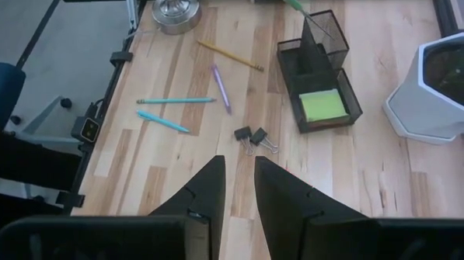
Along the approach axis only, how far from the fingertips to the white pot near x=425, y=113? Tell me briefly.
About 27.1cm, forward only.
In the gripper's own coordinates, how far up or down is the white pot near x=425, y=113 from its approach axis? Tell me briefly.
It's 6.8cm down.
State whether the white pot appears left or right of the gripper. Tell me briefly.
Easy: right.
